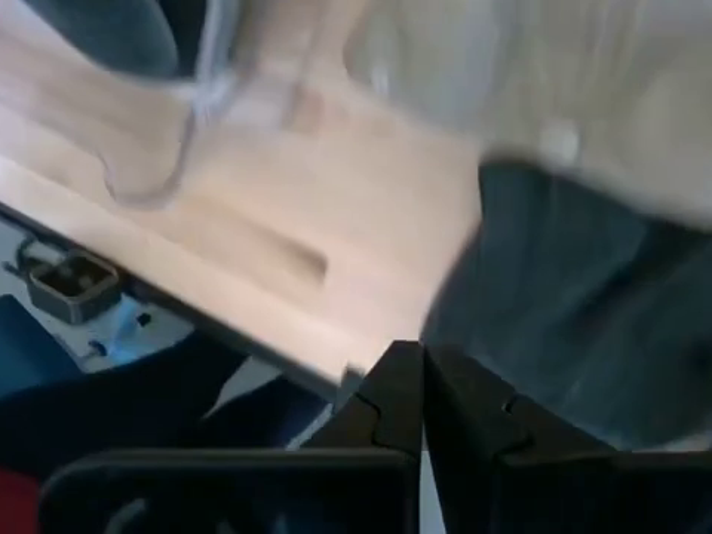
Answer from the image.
Query: Find how much deeper pixel column 64, row 184 is than pixel column 648, row 184 in this image. Measure in meters. Leave out the unit.
Result: 0.151
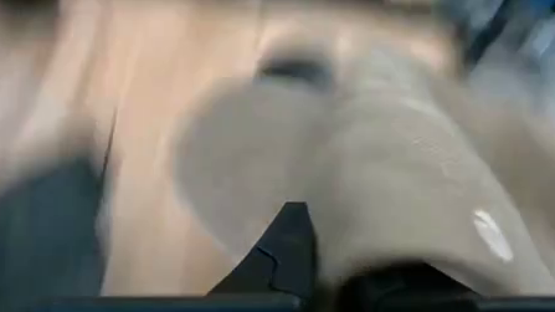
Query: Find how much deeper pixel column 117, row 49 is than pixel column 446, row 280 in this image. Measure in meters. Leave out the unit.
Result: 0.409
